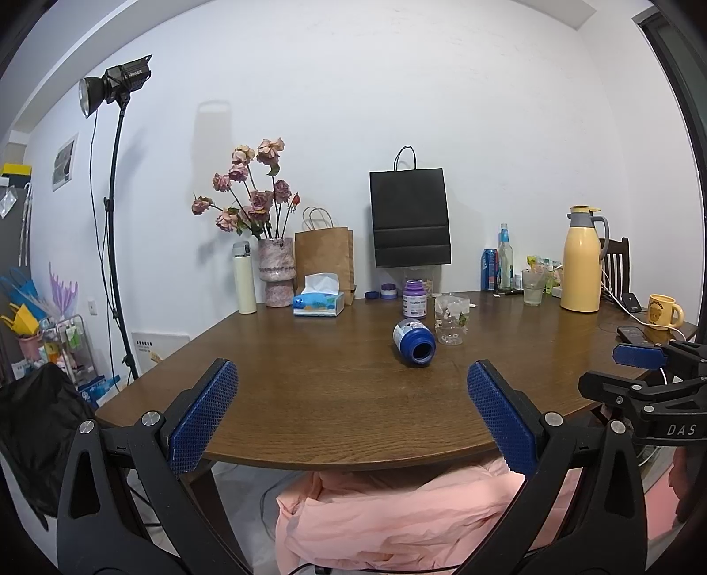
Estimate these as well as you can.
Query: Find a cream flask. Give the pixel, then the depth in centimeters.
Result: (245,279), 83.2 centimeters
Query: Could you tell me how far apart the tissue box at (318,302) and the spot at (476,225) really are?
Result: roughly 67.7 centimeters
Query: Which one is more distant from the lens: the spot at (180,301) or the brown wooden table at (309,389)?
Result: the spot at (180,301)
